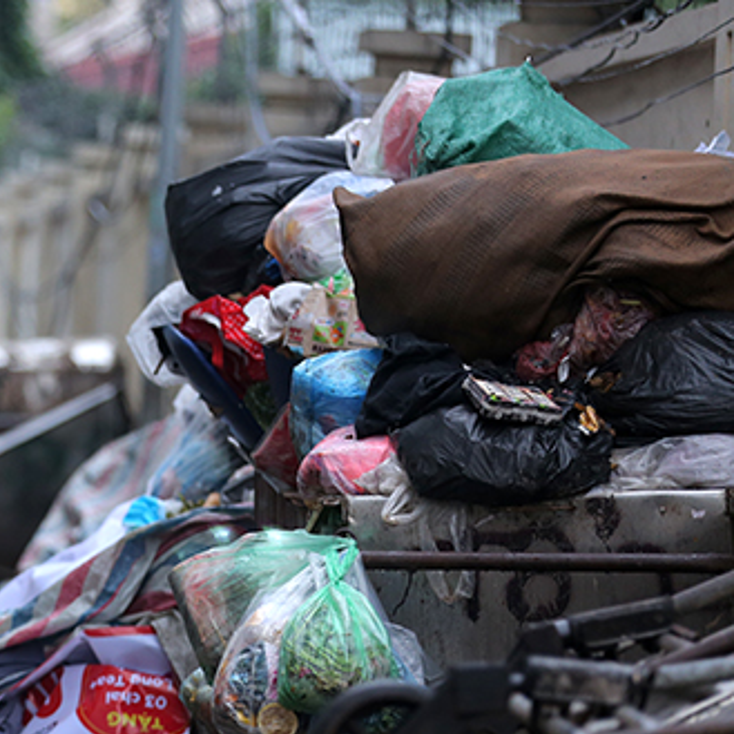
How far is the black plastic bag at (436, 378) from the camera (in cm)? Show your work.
Endpoints: (356, 430), (510, 368)
True size ≈ 39.5 cm
Size in pixels = √((510 - 356)² + (430 - 368)²) = 166 px
Focal length ≈ 4070 px
Distance from the camera = focal length · true size / size in pixels = 4070 · 39.5 / 166 = 968.5 cm
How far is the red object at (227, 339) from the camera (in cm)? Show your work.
Endpoints: (197, 303), (266, 379)
True size ≈ 30.3 cm
Size in pixels = √((266 - 197)² + (379 - 303)²) = 103 px
Distance from the camera = focal length · true size / size in pixels = 4070 · 30.3 / 103 = 1197.3 cm
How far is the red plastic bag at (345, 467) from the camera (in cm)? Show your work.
Endpoints: (299, 490), (389, 438)
True size ≈ 24.9 cm
Size in pixels = √((389 - 299)² + (490 - 438)²) = 104 px
Distance from the camera = focal length · true size / size in pixels = 4070 · 24.9 / 104 = 974.5 cm
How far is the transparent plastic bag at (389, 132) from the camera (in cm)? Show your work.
Endpoints: (408, 71), (373, 176)
True size ≈ 31.8 cm
Size in pixels = √((408 - 373)² + (176 - 71)²) = 111 px
Distance from the camera = focal length · true size / size in pixels = 4070 · 31.8 / 111 = 1166.0 cm
